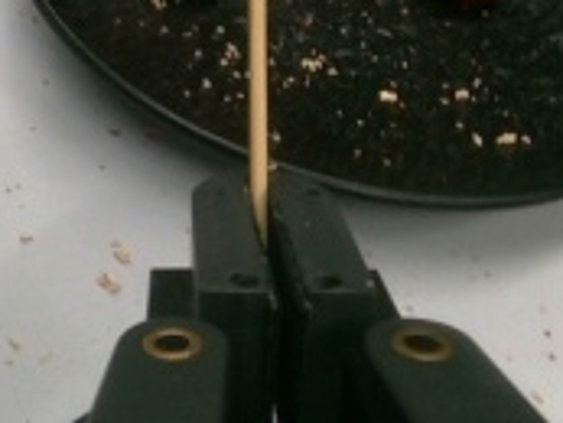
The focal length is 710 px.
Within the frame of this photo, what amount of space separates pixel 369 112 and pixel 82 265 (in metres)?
0.09

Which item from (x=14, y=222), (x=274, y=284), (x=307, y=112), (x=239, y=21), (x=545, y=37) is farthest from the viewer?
(x=545, y=37)

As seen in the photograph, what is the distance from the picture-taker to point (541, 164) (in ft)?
0.61

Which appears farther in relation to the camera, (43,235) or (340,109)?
(340,109)

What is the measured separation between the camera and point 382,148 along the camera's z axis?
180 millimetres

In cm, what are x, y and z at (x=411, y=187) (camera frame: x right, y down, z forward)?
(2.9, -0.6, 16.6)

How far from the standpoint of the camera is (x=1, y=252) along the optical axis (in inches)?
6.04

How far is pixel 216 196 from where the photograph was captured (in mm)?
102

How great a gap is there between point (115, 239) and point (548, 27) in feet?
0.52

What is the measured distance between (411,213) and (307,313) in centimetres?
12.0

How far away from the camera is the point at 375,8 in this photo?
228 millimetres

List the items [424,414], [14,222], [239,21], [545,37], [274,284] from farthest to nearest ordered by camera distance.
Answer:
1. [545,37]
2. [239,21]
3. [14,222]
4. [274,284]
5. [424,414]

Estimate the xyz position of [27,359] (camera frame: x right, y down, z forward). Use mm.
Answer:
(-52, 31, 141)

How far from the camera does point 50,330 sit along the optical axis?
14.6 cm

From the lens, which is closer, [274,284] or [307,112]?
[274,284]

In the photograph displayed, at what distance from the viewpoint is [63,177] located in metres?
0.17

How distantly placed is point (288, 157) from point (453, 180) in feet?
0.13

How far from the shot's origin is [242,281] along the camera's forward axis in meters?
0.08

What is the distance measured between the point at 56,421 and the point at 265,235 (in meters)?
0.07

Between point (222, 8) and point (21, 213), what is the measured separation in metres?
0.09

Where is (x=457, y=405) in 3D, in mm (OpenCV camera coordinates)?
(15, 17, 64)

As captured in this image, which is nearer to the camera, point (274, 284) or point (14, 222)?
point (274, 284)

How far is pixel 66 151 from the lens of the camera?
174mm
